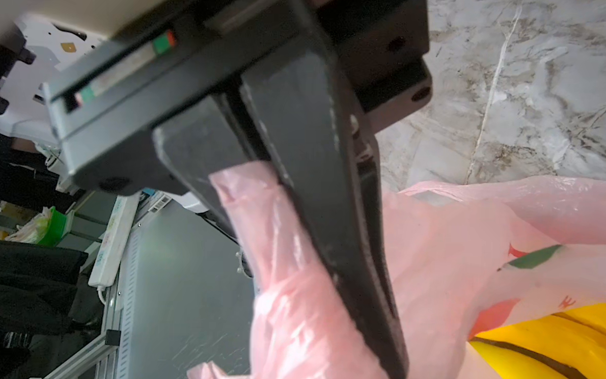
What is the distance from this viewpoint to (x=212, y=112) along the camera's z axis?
0.081 metres

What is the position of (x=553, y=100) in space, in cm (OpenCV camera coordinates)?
(28.2, -9.4, 35.0)

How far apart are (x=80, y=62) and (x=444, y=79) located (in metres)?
0.459

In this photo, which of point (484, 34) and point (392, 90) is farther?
point (484, 34)

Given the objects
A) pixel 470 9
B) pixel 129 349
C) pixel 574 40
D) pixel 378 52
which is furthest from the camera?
pixel 129 349

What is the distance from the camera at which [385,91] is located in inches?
4.60

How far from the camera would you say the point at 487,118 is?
1.301 feet

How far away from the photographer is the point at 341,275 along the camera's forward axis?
0.077 meters

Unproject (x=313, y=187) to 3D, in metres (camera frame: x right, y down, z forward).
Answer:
(0.003, 0.000, 0.077)

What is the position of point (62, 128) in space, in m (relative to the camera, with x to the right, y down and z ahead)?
(-0.057, -0.013, 0.097)

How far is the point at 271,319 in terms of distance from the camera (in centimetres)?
7.7

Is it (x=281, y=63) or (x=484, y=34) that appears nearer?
(x=281, y=63)

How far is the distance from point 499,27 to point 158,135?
0.500m

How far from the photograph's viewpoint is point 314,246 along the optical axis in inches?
3.11

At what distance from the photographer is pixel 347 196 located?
0.247 feet

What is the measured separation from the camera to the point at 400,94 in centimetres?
11.6

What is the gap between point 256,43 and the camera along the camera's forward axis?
80 millimetres

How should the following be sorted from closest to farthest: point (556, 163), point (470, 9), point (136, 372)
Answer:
point (556, 163)
point (470, 9)
point (136, 372)

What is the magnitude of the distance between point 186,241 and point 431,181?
0.521 metres

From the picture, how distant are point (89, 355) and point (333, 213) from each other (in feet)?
2.918

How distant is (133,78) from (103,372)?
83.5 centimetres

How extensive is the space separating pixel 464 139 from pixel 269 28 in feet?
1.276
